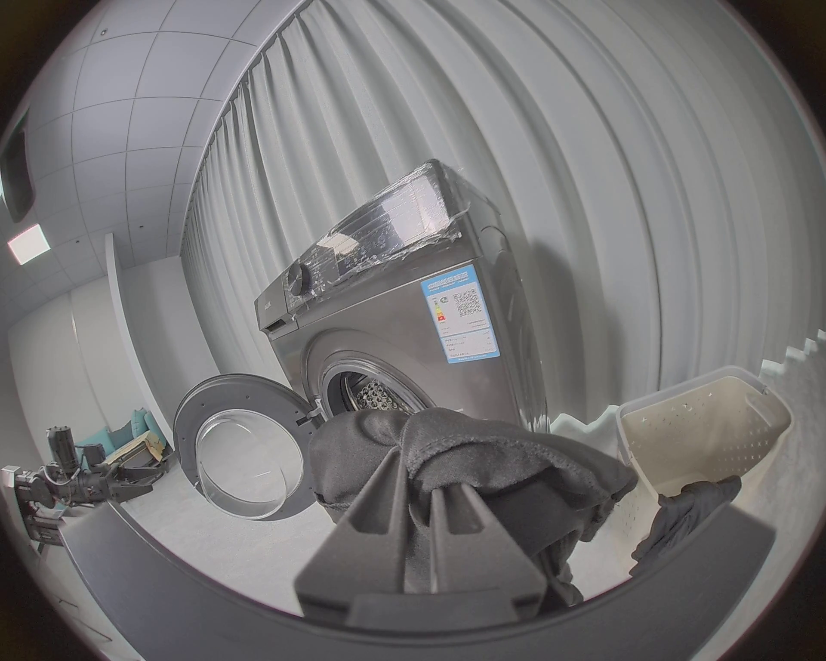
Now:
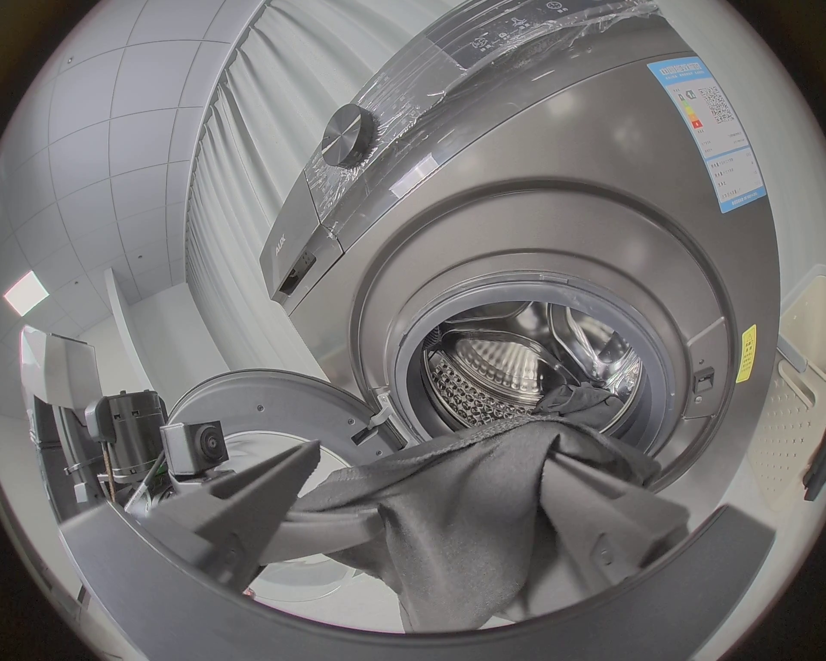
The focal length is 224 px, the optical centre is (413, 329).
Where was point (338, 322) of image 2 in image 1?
[296, 357]
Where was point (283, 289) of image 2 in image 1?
[267, 328]
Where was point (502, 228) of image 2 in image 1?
[358, 343]
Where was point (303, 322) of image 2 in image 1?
[277, 349]
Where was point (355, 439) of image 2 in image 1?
[298, 422]
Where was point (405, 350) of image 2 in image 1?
[325, 380]
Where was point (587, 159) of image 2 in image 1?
[383, 329]
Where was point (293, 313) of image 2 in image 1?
[272, 341]
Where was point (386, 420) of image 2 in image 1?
[318, 414]
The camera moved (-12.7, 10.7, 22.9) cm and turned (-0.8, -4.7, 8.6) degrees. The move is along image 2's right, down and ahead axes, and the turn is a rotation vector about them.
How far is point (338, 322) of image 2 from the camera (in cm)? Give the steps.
Match in image 1: (296, 357)
Lens distortion: too large to triangulate
Depth by eye: about 29.1 cm
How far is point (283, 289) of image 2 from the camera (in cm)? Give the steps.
Match in image 1: (267, 328)
Lens distortion: too large to triangulate
Depth by eye: about 32.6 cm
